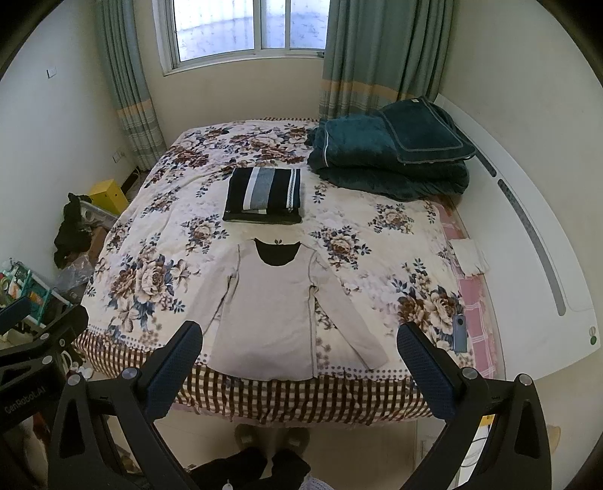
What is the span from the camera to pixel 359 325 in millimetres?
591

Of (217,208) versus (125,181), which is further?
(125,181)

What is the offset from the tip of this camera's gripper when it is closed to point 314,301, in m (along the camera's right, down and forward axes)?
(0.038, 0.087, 0.502)

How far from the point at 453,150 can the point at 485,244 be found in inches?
16.87

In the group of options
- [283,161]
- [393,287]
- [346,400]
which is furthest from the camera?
[283,161]

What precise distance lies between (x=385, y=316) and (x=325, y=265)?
238mm

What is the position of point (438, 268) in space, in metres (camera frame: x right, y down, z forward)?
(0.495, 0.042, 0.724)

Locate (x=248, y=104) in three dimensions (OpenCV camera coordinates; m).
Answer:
(-0.400, -1.188, 1.505)

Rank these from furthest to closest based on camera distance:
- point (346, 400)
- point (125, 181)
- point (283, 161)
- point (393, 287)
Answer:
point (125, 181), point (283, 161), point (393, 287), point (346, 400)

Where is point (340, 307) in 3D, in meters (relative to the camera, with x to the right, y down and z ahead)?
(0.111, 0.140, 0.618)

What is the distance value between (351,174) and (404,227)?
0.312 m

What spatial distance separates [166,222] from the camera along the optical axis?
809mm

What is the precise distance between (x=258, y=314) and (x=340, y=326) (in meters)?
0.221

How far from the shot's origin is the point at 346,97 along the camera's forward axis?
1324mm

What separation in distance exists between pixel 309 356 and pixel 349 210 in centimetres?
55.0

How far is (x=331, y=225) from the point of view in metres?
0.811

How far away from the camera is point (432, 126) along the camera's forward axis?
2.620 feet

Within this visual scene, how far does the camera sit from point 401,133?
83.2cm

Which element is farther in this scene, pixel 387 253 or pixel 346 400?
pixel 387 253

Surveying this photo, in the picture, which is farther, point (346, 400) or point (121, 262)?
point (121, 262)

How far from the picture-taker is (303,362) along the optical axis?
0.528m

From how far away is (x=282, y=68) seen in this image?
1.248m

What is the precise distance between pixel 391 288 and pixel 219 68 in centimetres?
182.2

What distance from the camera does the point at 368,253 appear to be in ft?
2.465

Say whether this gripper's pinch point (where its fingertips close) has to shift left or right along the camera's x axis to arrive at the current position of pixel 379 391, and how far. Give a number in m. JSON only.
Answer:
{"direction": "right", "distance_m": 0.200}

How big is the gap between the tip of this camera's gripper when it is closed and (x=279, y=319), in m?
0.477

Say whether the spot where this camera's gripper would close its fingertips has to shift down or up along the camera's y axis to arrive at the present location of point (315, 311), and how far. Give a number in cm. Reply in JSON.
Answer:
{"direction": "down", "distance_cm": 11.2}
